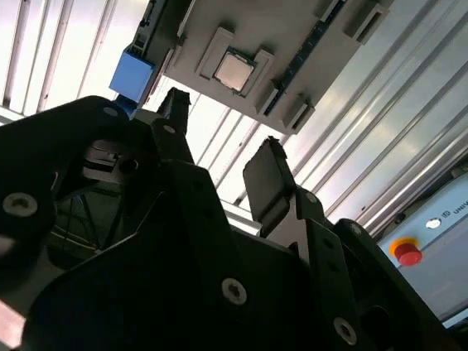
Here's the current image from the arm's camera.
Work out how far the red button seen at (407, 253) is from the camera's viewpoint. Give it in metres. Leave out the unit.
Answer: 0.408
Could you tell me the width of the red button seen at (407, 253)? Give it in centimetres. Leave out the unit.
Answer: 3.1
